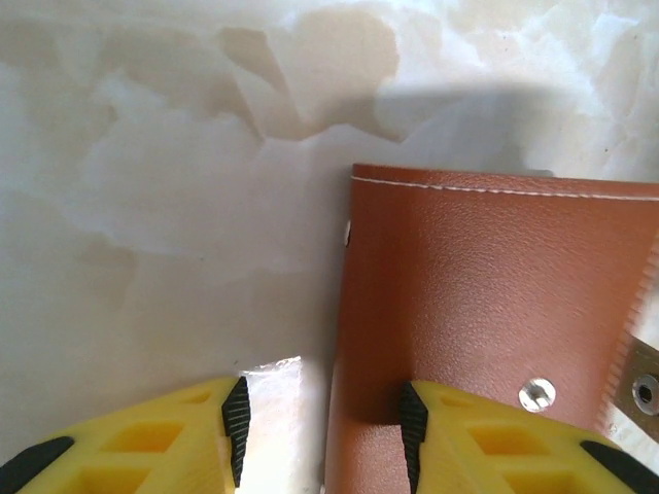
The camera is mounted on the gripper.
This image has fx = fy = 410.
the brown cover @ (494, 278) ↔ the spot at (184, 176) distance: 2.7 inches
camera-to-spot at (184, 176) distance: 3.1 inches
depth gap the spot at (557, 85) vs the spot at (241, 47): 1.6 inches
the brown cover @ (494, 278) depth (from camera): 3.6 inches
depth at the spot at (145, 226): 3.0 inches
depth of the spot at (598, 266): 3.6 inches
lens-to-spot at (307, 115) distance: 3.4 inches
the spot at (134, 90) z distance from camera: 2.8 inches
